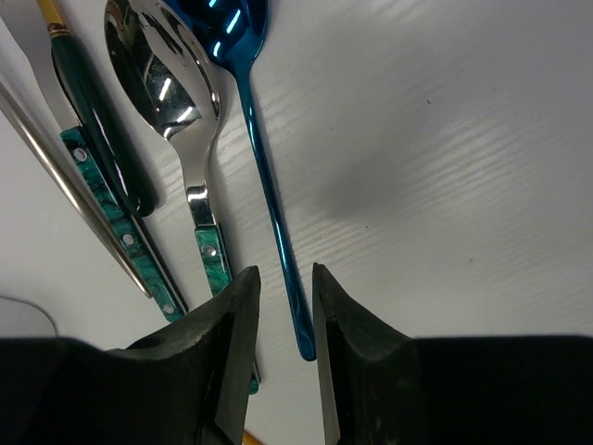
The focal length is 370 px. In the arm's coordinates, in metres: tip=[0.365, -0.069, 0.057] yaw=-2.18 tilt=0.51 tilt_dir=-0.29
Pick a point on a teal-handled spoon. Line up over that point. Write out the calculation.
Teal-handled spoon: pixel (172, 83)
Where the gripper would land: (299, 238)
Error right in the image ≈ -0.044 m
Error up in the image ≈ 0.072 m
Image right, in the arm's axes = (cos(yaw), sin(yaw)) = (cos(-2.18), sin(-2.18)) = (-0.572, -0.820)
Image up, in the arm's axes = (-sin(yaw), cos(yaw)) = (0.820, -0.572)
Move = error right · image right + error up · image up = -0.044 · (-0.572, -0.820) + 0.072 · (0.820, -0.572) = (0.084, -0.005) m
New position = tip + move = (0.365, -0.069) + (0.084, -0.005) = (0.449, -0.074) m
Length of the move = √(0.084² + (-0.005)²) = 0.084 m
Lined up already (within 0.02 m)? 0.084 ≥ 0.02, so no
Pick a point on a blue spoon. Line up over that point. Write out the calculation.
Blue spoon: pixel (264, 176)
Where the gripper would land: (299, 238)
Error right in the image ≈ -0.015 m
Error up in the image ≈ 0.031 m
Image right, in the arm's axes = (cos(yaw), sin(yaw)) = (cos(-2.18), sin(-2.18)) = (-0.572, -0.820)
Image up, in the arm's axes = (-sin(yaw), cos(yaw)) = (0.820, -0.572)
Move = error right · image right + error up · image up = -0.015 · (-0.572, -0.820) + 0.031 · (0.820, -0.572) = (0.034, -0.005) m
New position = tip + move = (0.365, -0.069) + (0.034, -0.005) = (0.399, -0.074) m
Length of the move = √(0.034² + (-0.005)²) = 0.034 m
Lined up already (within 0.02 m)? 0.034 ≥ 0.02, so no
